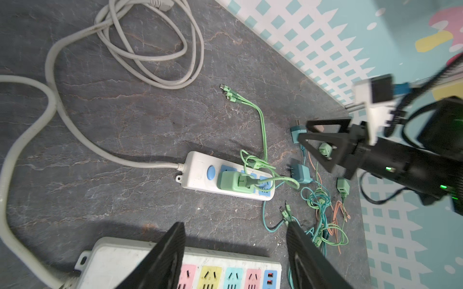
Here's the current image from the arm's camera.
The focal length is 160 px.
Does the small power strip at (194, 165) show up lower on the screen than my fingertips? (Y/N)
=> N
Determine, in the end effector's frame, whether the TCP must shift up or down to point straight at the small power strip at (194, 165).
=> Down
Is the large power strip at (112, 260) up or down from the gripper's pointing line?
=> Down
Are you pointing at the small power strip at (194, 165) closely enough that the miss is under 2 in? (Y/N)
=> N
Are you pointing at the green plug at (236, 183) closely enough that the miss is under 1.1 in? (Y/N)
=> N
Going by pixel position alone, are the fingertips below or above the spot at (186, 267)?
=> Above
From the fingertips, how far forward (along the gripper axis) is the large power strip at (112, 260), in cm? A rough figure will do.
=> Around 4 cm
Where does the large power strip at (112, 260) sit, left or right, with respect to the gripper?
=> Left
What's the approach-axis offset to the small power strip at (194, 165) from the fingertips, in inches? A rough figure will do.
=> Around 5 in
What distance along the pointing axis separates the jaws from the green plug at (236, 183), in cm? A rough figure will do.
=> Around 12 cm
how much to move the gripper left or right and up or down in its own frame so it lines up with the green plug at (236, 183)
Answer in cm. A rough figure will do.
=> 1 cm right / 7 cm down
